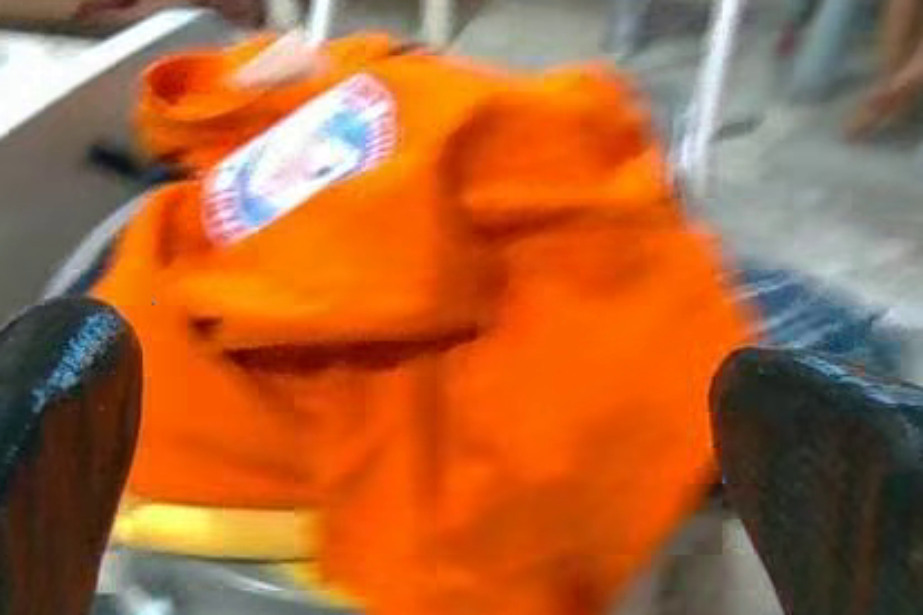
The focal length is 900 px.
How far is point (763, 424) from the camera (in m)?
0.094
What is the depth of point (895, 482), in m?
0.072
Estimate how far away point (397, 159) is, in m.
0.290
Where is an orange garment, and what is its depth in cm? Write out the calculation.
Pixel: (451, 355)
Opposite edges: (356, 598), (476, 66)
Span in the image = sqrt((476 - 356)^2 + (598 - 66)^2) = 545 px
True span ≈ 18.4 cm
Depth = focal length * true span / span in the image = 900 * 18.4 / 545 = 30.4 cm
